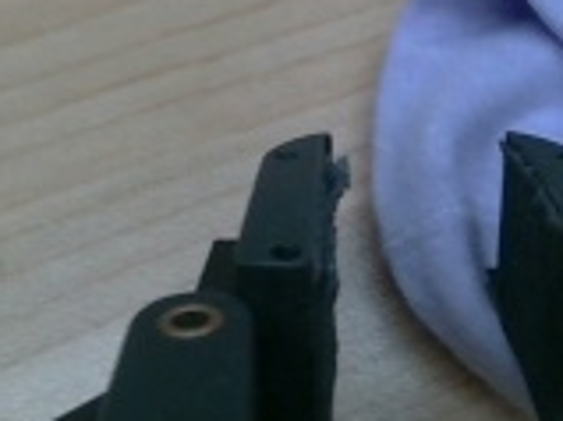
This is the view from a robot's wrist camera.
measured distance the surface at <228, 104> to the surface at <323, 30> (mm) = 22
camera range to the surface at <455, 245> (mm) = 94
the surface at <469, 100> camera range (mm) = 99
